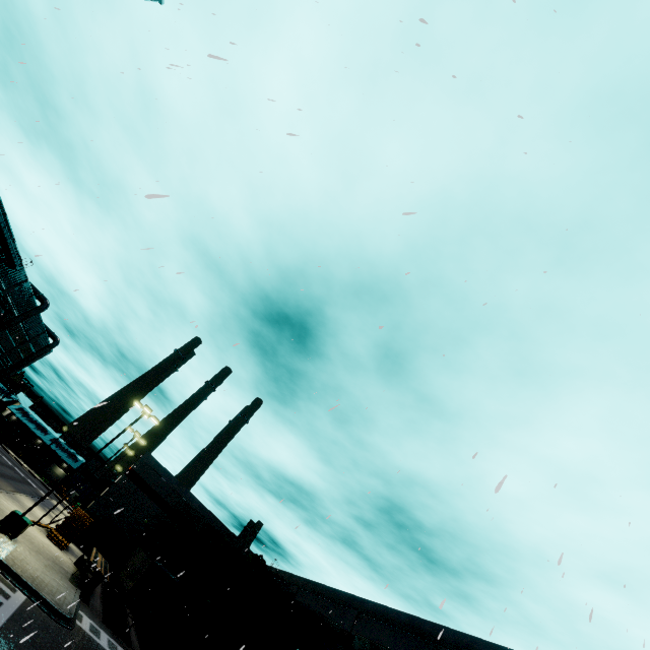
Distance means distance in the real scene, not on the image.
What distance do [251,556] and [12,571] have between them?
34.0 meters

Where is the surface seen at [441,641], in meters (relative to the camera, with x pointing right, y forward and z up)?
(7.23, 20.20, -19.67)

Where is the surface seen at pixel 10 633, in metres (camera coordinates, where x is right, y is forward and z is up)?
(-11.26, 11.64, -11.04)

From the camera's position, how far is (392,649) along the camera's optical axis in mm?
22328

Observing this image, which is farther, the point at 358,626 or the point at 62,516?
the point at 62,516

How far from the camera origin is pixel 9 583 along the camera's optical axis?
49.6 feet

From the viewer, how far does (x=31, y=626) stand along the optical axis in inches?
525

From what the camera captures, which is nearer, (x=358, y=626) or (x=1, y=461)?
(x=358, y=626)

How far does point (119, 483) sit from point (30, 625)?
30.2m

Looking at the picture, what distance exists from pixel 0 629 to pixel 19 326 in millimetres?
50461

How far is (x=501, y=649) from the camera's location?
695 inches

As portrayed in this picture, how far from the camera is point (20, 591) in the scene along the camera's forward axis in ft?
50.1

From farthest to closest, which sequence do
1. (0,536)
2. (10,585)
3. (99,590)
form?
(99,590) > (0,536) > (10,585)

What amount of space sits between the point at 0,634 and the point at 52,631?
4581 mm

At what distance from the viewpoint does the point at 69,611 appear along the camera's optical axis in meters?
16.9

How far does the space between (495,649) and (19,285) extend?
2270 inches

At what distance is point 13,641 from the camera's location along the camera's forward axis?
1136 centimetres

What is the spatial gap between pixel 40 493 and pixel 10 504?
36.8m

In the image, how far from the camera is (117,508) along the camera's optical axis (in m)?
38.8

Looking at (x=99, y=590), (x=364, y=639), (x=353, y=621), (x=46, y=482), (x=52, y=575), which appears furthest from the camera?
(x=46, y=482)

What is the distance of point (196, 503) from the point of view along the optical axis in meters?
42.8

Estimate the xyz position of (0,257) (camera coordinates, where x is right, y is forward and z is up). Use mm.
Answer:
(-35663, 35719, 7423)

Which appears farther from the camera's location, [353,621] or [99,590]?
[99,590]
